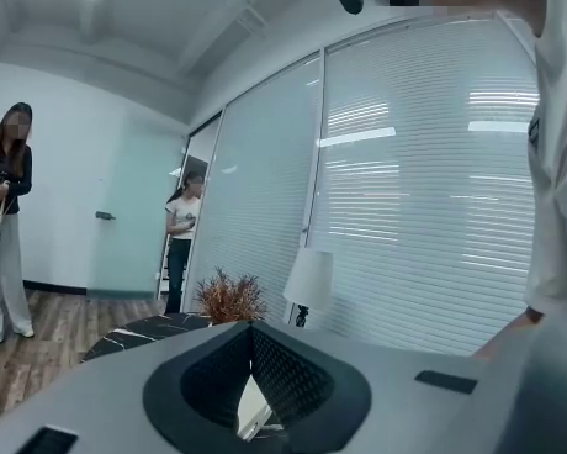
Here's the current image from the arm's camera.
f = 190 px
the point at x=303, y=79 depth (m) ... 1.061
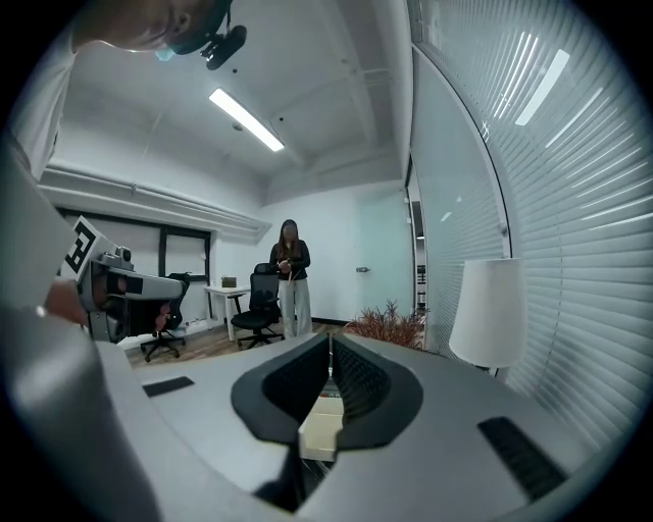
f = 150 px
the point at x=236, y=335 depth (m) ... 2.143
